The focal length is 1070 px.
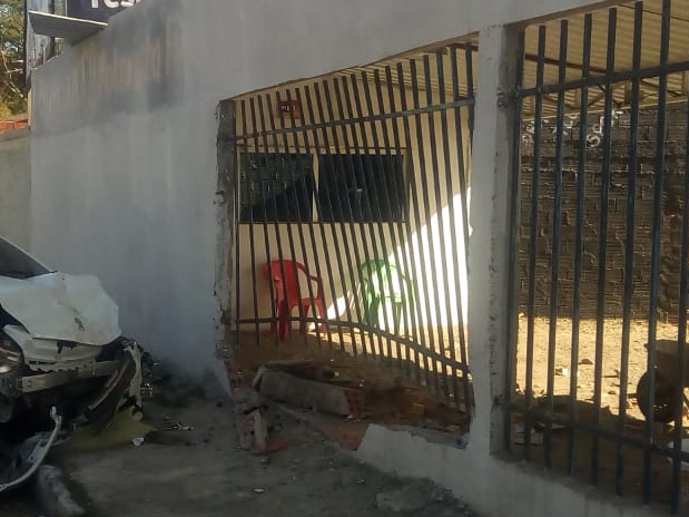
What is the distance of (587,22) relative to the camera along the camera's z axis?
4.99 m

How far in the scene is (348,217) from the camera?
24.9 ft

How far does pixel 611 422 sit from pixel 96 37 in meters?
7.49

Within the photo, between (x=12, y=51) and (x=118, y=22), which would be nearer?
(x=118, y=22)

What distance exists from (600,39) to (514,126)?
2.80 m

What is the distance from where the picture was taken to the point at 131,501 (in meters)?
5.89

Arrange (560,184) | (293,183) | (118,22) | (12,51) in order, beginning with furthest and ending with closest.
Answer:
(12,51) > (118,22) > (293,183) > (560,184)

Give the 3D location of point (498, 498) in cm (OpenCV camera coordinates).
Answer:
(72, 112, 505)

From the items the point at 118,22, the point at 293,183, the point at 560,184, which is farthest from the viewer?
the point at 118,22

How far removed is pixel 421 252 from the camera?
261 inches

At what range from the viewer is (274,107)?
892cm

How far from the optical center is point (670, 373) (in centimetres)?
589

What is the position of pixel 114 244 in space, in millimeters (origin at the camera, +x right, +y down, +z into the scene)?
(-2381, -146, 10969)

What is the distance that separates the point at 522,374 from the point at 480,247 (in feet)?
10.0

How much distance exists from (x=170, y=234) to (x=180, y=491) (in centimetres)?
366

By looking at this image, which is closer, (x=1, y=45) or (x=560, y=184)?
(x=560, y=184)

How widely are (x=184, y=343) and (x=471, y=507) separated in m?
4.35

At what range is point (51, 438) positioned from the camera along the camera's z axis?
648 centimetres

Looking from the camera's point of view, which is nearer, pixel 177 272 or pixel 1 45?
pixel 177 272

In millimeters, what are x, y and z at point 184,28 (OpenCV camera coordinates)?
(-1358, -1942, 9092)

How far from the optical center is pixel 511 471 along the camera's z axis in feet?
16.2

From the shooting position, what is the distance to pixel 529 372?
4.86 m

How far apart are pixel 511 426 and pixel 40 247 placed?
34.0ft
